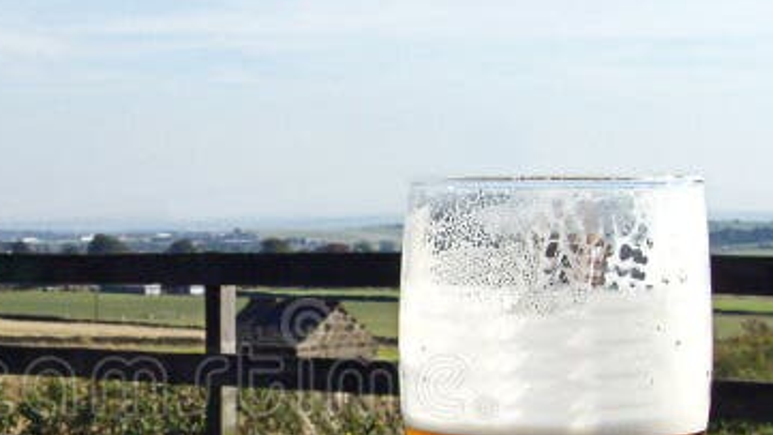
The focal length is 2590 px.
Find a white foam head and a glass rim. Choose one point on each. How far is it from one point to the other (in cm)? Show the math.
White foam head: at (555, 309), depth ≈ 64.7 cm
Glass rim: at (559, 181), depth ≈ 64.8 cm
Difference in the image plane ≈ 3.2 cm
Depth difference = 64.8 - 64.7 = 0.1 cm
Distance = √(difference in the image plane² + depth difference²) = √(3.2² + 0.1²) = 3.2 cm
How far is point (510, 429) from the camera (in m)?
0.65
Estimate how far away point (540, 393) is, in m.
0.65
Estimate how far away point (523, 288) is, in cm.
64.8
